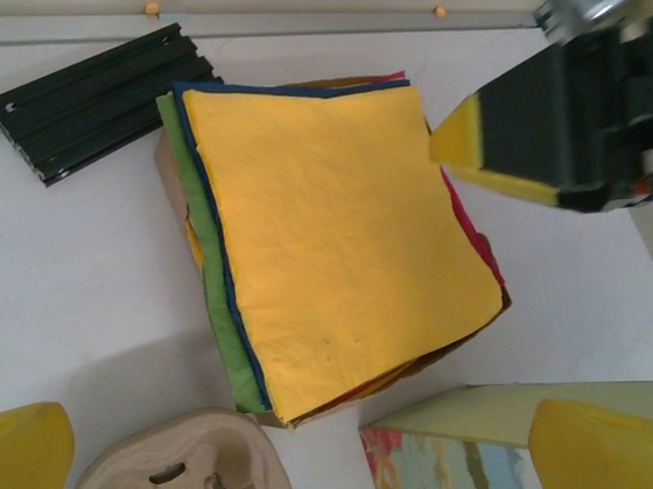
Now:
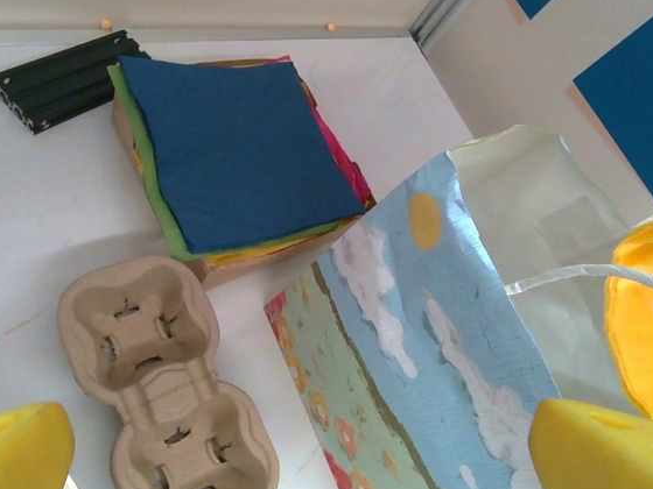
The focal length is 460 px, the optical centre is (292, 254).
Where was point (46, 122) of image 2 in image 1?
[63, 170]
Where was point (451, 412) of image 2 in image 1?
out of view
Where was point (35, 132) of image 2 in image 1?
[48, 183]
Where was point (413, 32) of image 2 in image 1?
[539, 18]
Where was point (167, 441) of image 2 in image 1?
out of view
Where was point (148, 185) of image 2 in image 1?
[208, 296]
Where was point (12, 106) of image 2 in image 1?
[16, 146]
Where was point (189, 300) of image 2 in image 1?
[260, 482]
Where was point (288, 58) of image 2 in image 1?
[403, 75]
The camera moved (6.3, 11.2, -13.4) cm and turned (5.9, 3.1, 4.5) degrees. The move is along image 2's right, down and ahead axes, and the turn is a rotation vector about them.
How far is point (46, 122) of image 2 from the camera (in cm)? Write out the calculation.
Same point in image 1: (63, 170)
Lens distortion: small
With the camera's turn undone = (63, 170) rotated by (-5.9, -3.1, -4.5) degrees = (30, 236)
Parallax in y = 236 - 122 = 114 px
Pixels from centre = 236 - 254 = -18 px
Depth = (focal length × move down - pixels from centre × move ahead) / parallax = (460 × 11.2 - (-18) × (-13.4)) / 114 = (5152 - 241.2) / 114 = 4910.8 / 114 = 43.1 cm
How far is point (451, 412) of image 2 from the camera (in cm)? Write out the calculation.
Same point in image 1: out of view, so can't triangulate
Estimated depth ≈ 25.7 cm
